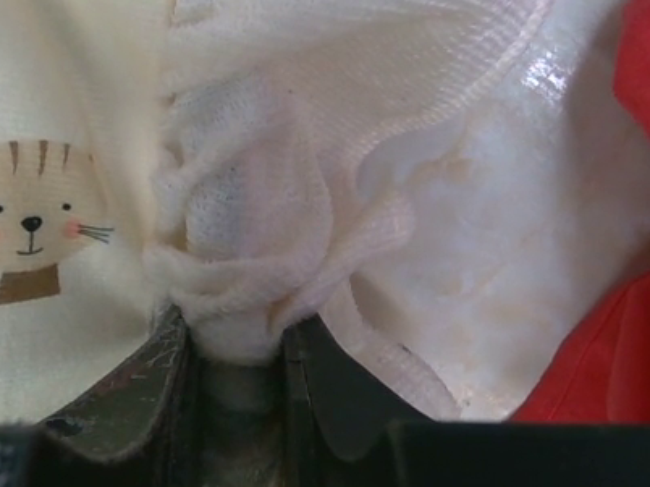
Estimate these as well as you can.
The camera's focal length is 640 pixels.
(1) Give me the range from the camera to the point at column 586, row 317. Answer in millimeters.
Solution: 202
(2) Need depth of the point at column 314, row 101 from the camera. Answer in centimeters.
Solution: 13.6
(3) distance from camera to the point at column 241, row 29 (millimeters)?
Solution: 123
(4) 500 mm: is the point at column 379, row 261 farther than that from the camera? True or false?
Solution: false
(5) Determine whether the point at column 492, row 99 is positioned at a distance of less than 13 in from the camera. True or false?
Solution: true
